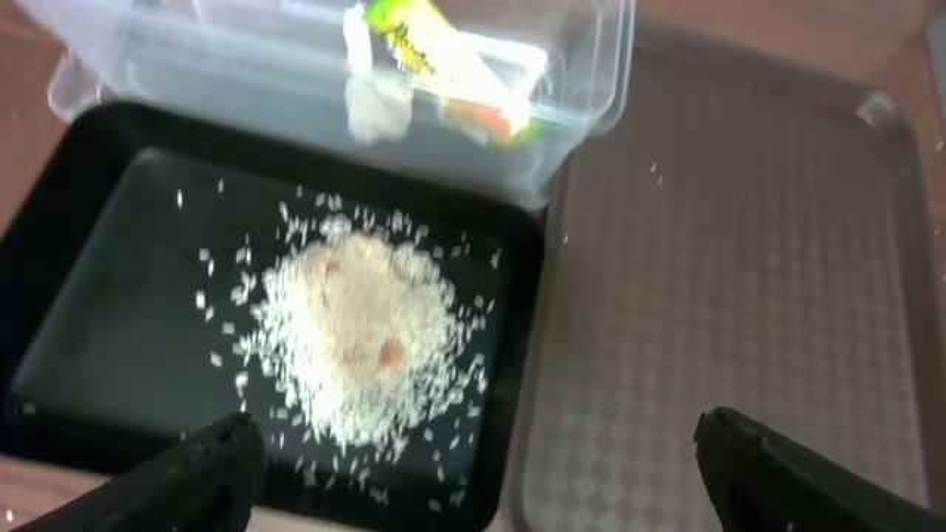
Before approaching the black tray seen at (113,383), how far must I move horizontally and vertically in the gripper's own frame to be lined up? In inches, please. left by 7.7 in / down by 3.8 in
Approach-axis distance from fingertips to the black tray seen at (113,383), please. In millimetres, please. 131 mm
